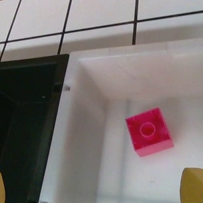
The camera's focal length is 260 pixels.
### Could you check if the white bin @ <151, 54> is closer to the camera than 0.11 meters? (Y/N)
N

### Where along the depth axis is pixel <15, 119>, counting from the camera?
About 0.312 meters from the camera.

